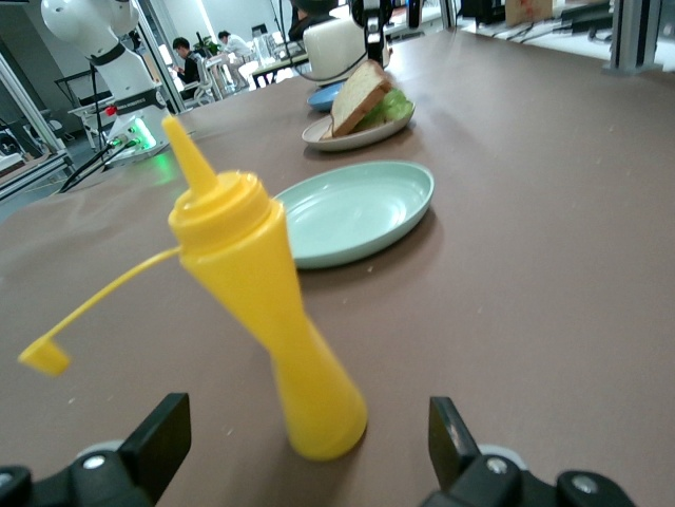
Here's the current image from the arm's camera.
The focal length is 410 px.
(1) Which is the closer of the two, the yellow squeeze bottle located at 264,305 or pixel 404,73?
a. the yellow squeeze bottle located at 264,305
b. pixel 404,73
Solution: a
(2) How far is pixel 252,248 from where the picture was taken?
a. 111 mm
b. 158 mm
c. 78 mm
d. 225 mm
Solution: a
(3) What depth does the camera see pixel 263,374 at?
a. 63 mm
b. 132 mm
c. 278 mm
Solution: c
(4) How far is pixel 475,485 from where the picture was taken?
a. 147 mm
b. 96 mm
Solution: b
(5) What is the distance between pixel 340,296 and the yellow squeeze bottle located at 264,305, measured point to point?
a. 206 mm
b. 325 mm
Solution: a
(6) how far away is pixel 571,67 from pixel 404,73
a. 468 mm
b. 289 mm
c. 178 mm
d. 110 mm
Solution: a
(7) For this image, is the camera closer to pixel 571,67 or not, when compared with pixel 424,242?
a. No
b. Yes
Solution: a
